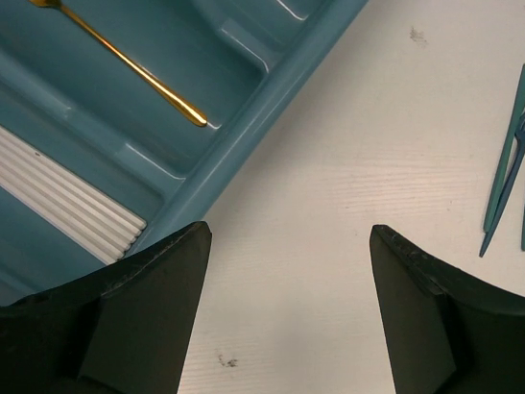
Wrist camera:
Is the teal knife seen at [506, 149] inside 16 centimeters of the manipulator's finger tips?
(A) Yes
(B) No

(B)

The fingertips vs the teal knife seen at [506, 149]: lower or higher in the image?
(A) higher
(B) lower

(B)

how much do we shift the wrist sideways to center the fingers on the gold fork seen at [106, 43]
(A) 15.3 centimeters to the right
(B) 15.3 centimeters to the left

(B)

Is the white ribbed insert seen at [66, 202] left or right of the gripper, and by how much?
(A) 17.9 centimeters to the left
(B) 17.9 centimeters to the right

(A)

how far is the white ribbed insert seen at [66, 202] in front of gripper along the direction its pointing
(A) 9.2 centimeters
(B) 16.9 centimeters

(A)

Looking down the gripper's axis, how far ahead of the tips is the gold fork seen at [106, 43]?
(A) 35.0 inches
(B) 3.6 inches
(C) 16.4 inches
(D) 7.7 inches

(D)

